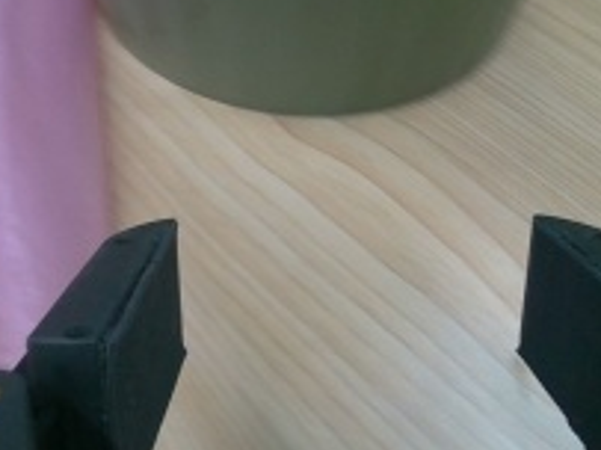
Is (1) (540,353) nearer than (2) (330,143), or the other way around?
(1) (540,353)

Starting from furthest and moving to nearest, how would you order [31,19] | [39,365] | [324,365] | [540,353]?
1. [31,19]
2. [324,365]
3. [540,353]
4. [39,365]

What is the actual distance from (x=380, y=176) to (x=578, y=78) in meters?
0.087

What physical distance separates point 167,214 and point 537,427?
0.112 meters

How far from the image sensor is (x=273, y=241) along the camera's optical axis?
0.182 m

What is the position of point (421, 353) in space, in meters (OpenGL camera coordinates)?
(0.031, -0.033, -0.166)

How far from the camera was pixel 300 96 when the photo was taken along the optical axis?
0.200 meters

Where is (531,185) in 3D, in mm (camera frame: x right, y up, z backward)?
(71, 12, -198)

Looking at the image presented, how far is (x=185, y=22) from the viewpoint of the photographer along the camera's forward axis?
0.609 feet

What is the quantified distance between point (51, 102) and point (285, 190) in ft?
0.268

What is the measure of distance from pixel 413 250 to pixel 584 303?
0.330 ft

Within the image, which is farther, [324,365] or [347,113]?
[347,113]

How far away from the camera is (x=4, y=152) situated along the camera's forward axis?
192 millimetres

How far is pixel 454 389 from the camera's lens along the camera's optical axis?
16.1 centimetres

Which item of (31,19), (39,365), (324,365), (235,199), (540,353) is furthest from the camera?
(31,19)

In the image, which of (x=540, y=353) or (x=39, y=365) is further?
(x=540, y=353)

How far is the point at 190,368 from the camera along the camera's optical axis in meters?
0.160

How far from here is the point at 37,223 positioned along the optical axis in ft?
0.591

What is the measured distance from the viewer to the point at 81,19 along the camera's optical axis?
0.740ft

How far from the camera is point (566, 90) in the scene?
0.727 feet

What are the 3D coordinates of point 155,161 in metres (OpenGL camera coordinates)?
(-0.044, 0.019, -0.194)

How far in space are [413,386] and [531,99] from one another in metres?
0.113
